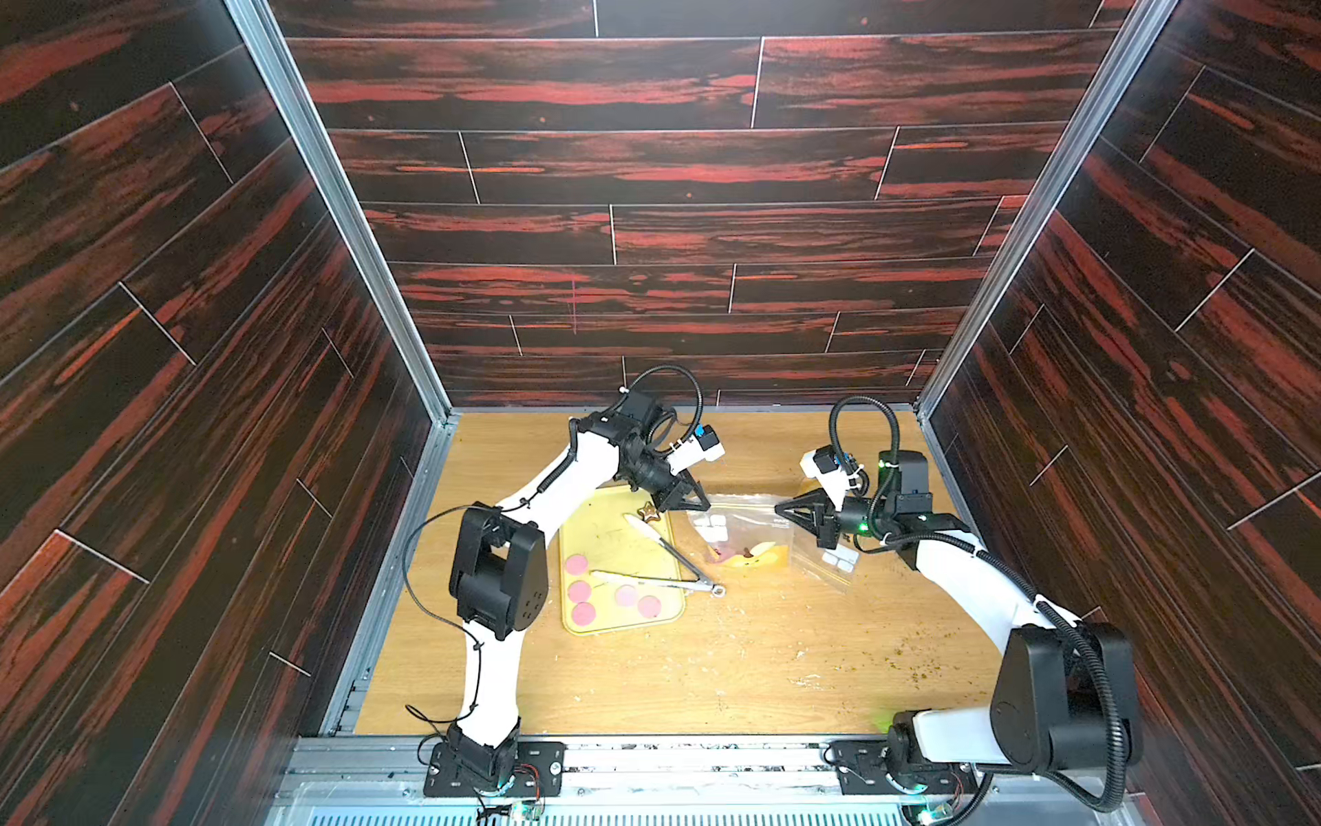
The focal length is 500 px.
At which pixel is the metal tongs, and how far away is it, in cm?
(697, 582), 91.2 cm
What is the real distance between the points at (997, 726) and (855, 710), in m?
0.363
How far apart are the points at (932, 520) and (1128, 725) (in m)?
0.267
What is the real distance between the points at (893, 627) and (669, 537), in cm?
43.1
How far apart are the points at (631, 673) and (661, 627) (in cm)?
9.1
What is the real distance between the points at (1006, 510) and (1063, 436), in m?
0.196
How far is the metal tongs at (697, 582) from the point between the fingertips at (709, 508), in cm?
15.5
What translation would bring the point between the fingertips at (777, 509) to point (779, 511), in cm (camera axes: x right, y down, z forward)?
0.3, 0.3, -0.5
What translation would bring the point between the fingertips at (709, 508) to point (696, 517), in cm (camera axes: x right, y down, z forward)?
-2.2, 1.7, 0.3
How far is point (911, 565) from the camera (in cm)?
63.4
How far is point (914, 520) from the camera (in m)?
0.646
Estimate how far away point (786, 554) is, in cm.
90.4
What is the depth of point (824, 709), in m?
0.810
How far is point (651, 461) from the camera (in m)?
0.769
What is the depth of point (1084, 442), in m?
0.781
